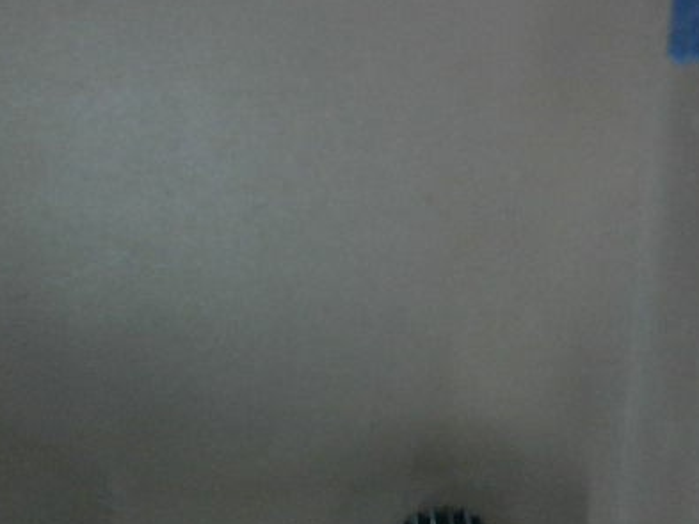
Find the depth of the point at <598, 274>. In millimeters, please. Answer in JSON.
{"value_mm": 151}
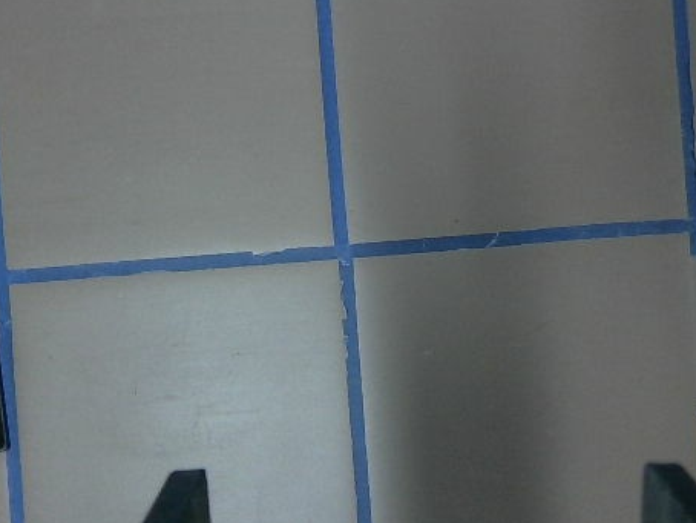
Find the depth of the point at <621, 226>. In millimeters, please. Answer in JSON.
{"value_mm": 481}
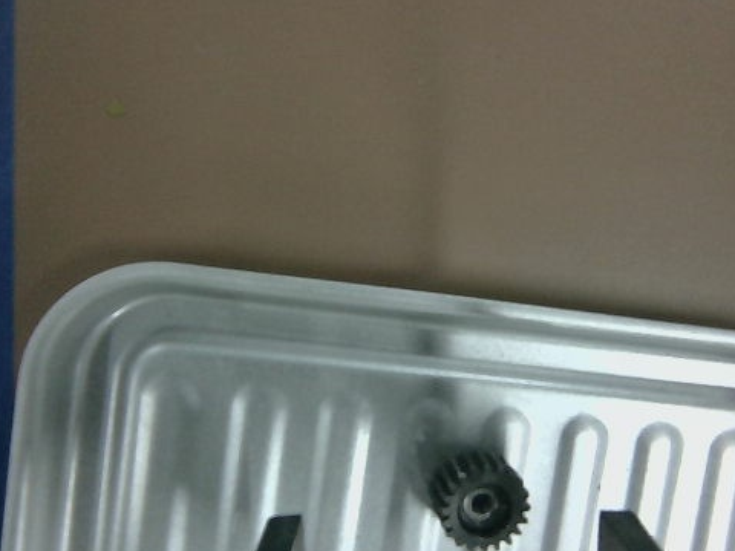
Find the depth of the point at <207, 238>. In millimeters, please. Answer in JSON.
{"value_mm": 164}
